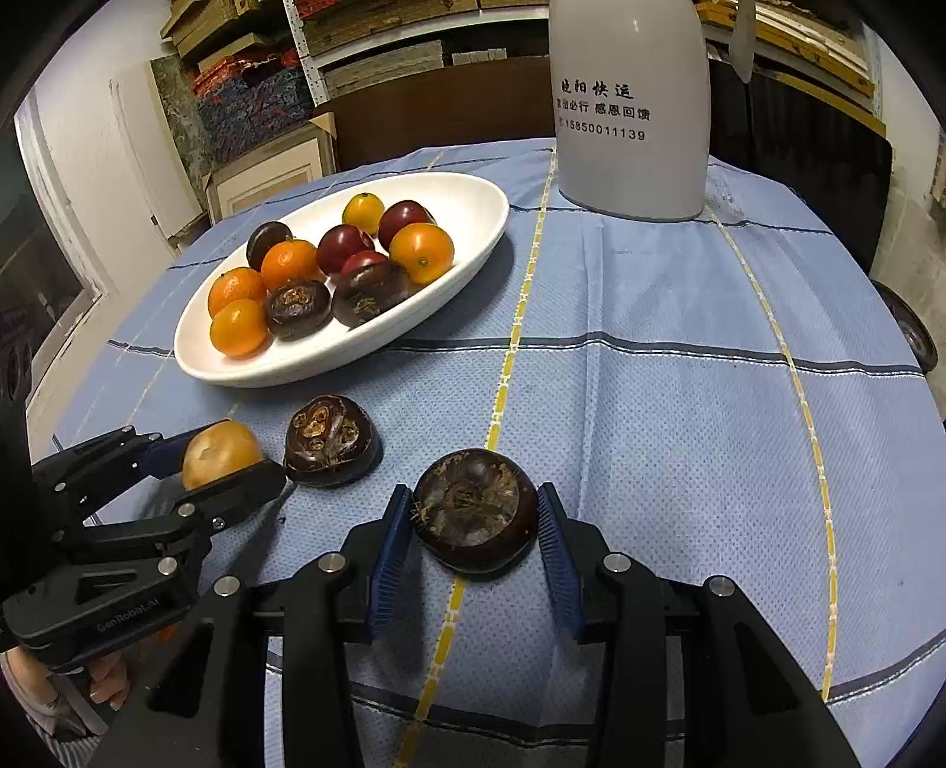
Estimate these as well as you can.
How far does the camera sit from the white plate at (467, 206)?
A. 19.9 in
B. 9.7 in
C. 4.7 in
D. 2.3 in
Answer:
B.
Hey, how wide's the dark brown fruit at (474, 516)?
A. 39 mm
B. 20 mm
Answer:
A.
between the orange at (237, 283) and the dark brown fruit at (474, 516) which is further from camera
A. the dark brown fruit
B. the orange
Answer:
B.
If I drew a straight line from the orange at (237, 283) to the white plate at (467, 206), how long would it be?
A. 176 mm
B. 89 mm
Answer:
A.
